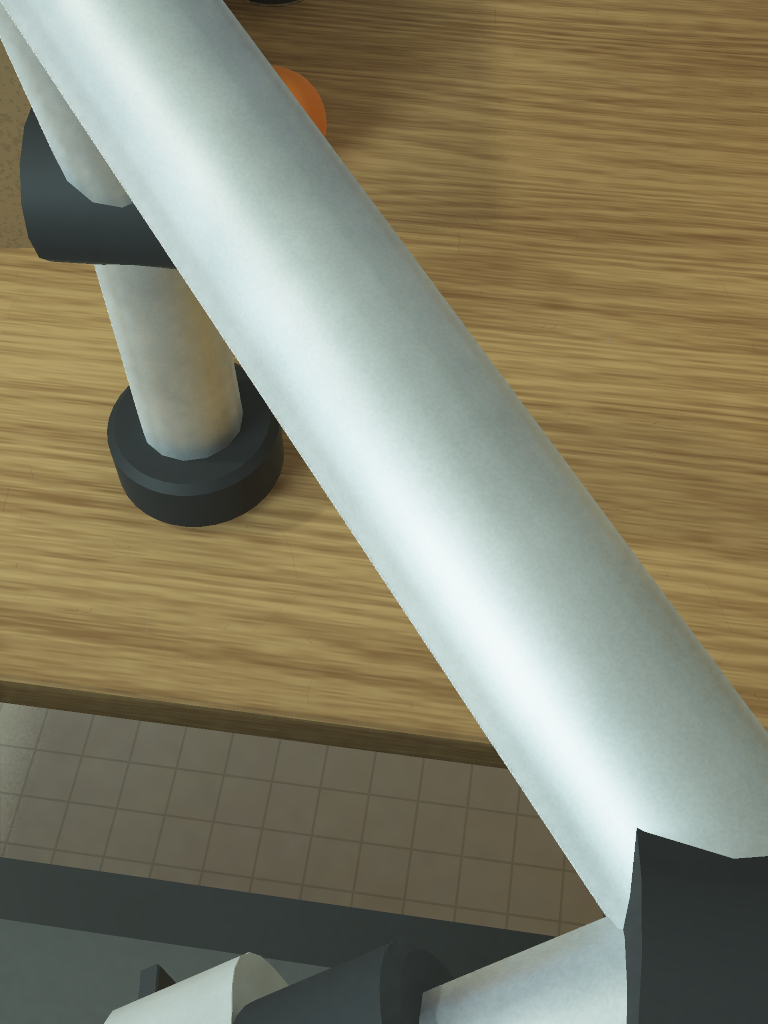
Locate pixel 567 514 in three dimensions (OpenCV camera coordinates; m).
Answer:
(0.038, 0.001, 0.269)

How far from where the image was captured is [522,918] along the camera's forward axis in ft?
3.90

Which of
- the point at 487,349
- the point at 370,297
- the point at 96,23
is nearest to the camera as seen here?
the point at 370,297

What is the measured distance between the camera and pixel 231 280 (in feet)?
0.97

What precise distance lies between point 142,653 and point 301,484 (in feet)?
0.38

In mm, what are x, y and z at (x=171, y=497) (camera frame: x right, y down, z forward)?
(-99, -7, 605)

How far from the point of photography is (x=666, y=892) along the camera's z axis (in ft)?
0.77

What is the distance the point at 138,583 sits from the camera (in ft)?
2.01

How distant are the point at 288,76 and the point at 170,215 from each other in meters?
0.45

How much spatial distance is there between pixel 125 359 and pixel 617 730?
363mm

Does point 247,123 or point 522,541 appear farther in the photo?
point 247,123

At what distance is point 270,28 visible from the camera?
833 mm

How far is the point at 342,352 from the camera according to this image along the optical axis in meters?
0.28

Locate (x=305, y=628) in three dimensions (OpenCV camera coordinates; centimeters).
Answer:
(-3.6, 5.3, 59.9)

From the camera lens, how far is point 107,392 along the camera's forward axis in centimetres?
67.5

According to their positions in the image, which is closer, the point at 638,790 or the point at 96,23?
the point at 638,790

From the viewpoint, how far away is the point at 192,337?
0.54 metres

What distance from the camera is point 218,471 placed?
0.60 m

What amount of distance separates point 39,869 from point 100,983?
0.265 ft

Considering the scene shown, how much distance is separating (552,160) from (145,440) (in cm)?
30.9

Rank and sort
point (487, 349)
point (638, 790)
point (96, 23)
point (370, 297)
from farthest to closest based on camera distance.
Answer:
point (487, 349) > point (96, 23) > point (370, 297) > point (638, 790)

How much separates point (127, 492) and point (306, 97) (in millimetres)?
251
